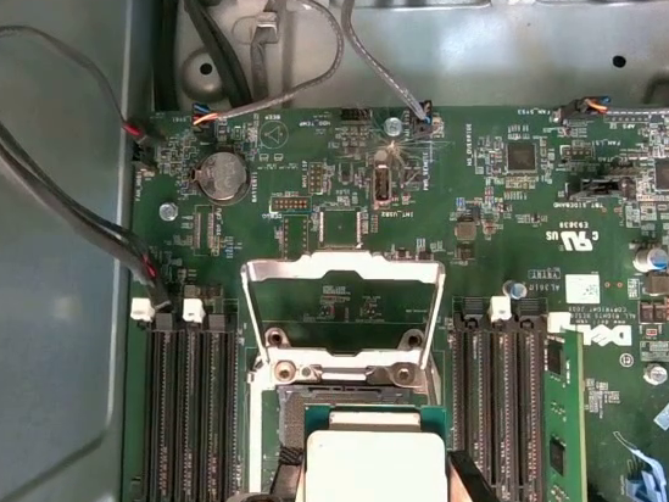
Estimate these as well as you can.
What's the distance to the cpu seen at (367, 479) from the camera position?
14.2 centimetres.
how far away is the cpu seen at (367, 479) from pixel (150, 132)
14.6 centimetres.
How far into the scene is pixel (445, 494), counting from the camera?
14.2 centimetres.
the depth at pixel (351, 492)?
14.2 centimetres.
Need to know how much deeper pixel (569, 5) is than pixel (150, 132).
3.1 centimetres.
